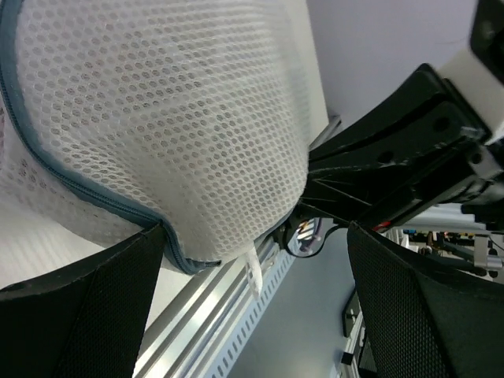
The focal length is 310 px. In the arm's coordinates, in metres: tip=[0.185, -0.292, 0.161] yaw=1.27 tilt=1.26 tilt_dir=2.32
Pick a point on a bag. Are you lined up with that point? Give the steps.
Bag: at (153, 112)
Going straight down, the gripper lands at: (240, 228)
Error right in the image: about -0.045 m
Error up in the image: about 0.049 m
Image right, in the arm's axes = (cos(yaw), sin(yaw)) = (cos(1.27), sin(1.27)) = (0.296, 0.955)
Image up, in the arm's axes = (-sin(yaw), cos(yaw)) = (-0.955, 0.296)
Move = error right * image right + error up * image up = -0.045 * (0.296, 0.955) + 0.049 * (-0.955, 0.296) = (-0.060, -0.028) m
Goal = tip + move = (0.185, -0.292) + (-0.060, -0.028) = (0.125, -0.320) m
Length of the move = sqrt((-0.060)^2 + (-0.028)^2) = 0.066 m
Lined up (within 0.02 m)? 0.066 >= 0.02, so no
